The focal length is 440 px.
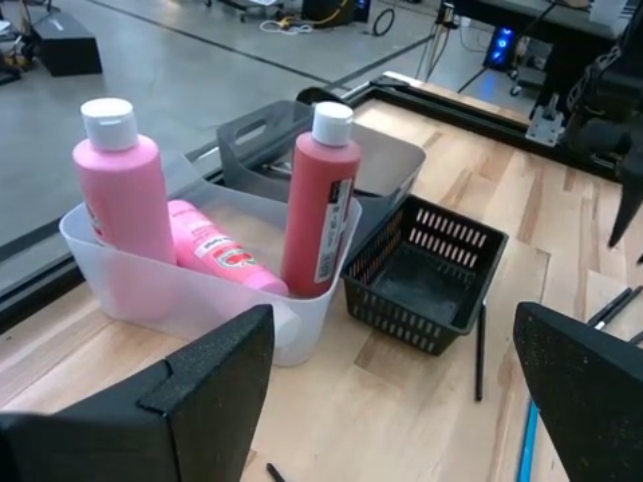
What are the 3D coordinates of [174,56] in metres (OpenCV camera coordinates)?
(-1.089, -1.376, 3.332)

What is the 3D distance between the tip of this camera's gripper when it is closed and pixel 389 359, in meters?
0.25

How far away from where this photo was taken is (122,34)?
140.02 inches

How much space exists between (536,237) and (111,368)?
468 millimetres

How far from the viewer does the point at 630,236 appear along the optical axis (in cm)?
54.2

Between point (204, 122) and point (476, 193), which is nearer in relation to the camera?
point (476, 193)

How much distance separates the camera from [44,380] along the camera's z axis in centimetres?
30.7

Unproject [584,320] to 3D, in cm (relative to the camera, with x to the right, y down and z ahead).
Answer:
(26.2, 8.0, 41.0)

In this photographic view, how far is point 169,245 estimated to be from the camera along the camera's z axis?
33.0 cm

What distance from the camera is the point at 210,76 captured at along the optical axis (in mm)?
3133

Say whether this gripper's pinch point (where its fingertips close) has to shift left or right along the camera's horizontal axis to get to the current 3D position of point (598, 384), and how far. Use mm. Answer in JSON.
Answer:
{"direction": "right", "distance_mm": 29}

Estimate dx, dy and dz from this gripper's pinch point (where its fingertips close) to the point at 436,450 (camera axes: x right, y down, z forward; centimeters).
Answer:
(6.0, 12.4, 18.1)

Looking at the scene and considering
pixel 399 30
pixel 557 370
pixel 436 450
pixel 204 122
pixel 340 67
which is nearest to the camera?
pixel 557 370

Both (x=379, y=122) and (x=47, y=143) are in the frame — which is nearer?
(x=379, y=122)

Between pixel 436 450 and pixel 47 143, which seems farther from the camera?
pixel 47 143

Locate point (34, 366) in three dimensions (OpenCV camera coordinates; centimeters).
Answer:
(-19.9, 8.7, 31.5)

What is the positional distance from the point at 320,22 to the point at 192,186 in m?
4.64

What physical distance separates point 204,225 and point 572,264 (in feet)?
1.33

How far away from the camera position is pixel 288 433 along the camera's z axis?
29.2 centimetres

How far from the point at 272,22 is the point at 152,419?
16.000 feet

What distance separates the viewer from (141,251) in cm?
31.0

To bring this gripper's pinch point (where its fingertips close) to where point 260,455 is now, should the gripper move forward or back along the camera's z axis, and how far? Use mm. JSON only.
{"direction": "forward", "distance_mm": 170}

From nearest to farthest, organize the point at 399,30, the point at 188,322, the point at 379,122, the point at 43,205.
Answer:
the point at 188,322 → the point at 379,122 → the point at 43,205 → the point at 399,30

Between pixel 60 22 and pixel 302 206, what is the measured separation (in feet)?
11.40

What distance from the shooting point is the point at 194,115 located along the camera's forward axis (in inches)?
104.54

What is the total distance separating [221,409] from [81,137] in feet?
8.68

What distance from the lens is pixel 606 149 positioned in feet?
1.28
